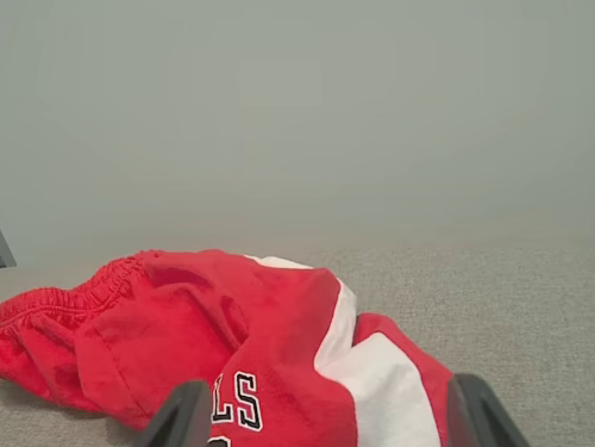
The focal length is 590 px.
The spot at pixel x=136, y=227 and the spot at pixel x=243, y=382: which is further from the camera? spot at pixel x=136, y=227
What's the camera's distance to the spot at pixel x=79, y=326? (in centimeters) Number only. 33.2
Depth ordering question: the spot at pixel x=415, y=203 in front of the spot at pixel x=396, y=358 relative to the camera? No.
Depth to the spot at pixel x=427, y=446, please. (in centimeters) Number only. 21.6
